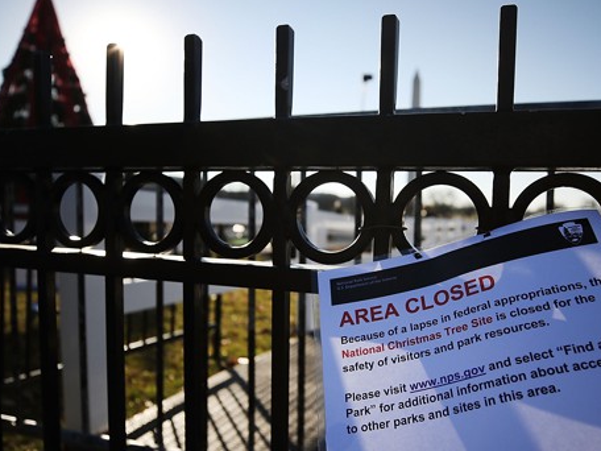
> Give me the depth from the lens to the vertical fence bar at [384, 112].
About 55cm from the camera.
